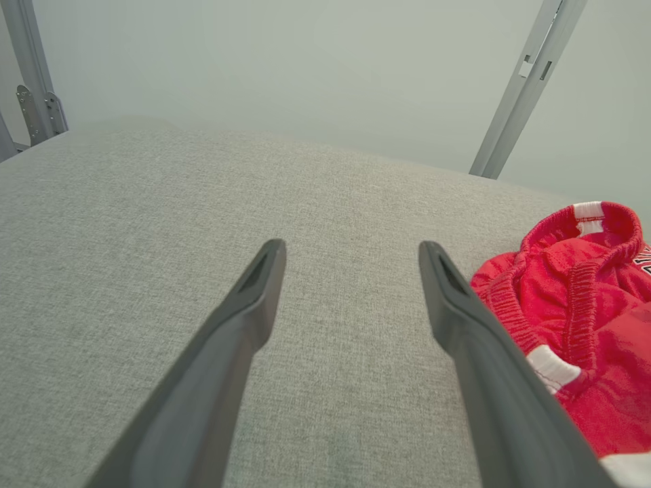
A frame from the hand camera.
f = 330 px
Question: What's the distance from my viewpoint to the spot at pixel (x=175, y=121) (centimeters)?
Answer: Approximately 42.2 cm.

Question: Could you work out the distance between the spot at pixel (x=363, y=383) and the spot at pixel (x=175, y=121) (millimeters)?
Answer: roughly 398 mm

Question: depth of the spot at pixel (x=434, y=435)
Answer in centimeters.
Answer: About 16.8 cm.

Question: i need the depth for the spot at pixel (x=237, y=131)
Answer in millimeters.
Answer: Maybe 421 mm.

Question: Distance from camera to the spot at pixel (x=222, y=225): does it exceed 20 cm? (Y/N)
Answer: Y.

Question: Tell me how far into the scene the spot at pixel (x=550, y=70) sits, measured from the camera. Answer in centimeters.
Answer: Maybe 59.7 cm.

